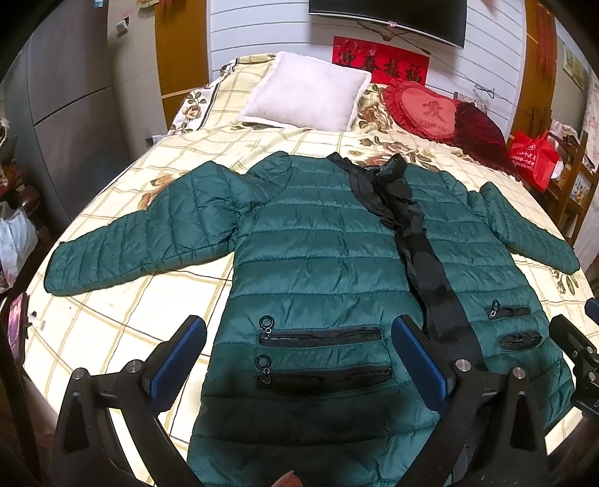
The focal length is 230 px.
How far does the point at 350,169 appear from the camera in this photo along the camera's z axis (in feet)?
1.311

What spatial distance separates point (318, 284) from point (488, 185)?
17.68 inches

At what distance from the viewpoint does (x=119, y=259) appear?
243mm

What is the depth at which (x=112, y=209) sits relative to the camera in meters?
0.372

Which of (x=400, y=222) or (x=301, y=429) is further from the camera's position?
(x=400, y=222)

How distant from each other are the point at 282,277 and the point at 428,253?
7.15 inches

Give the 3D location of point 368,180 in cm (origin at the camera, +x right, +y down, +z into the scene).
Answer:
(11.8, -12.3, 37.1)

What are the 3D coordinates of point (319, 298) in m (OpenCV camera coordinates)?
(0.018, 0.045, 0.217)

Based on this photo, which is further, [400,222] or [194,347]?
[400,222]

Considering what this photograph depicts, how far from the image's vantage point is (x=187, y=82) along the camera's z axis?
991 mm

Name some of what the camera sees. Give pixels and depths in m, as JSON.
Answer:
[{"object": "green quilted jacket", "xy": [318, 255], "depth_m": 0.255}, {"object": "white pillow", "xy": [307, 90], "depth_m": 0.723}]

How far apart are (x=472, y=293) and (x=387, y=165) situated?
315 millimetres

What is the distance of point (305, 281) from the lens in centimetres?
22.9

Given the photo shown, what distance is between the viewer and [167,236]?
26.2 centimetres

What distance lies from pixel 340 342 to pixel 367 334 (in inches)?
1.02

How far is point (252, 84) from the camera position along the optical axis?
785 mm

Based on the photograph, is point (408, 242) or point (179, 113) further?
point (179, 113)

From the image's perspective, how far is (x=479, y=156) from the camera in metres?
0.804
